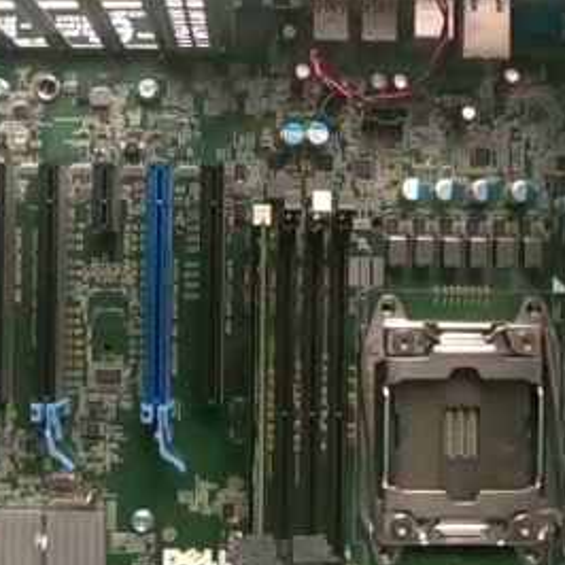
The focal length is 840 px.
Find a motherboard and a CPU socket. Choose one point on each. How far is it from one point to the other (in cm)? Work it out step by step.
Motherboard: pixel (196, 306), depth ≈ 32.3 cm
CPU socket: pixel (457, 434), depth ≈ 32.0 cm
Offset in the image plane ≈ 11.1 cm
Depth offset = 32.3 - 32.0 = 0.3 cm
Total distance = √(offset in the image plane² + depth offset²) = √(11.1² + 0.3²) = 11.1 cm
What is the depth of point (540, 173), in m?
0.325
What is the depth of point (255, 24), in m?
0.324
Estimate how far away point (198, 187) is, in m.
0.325
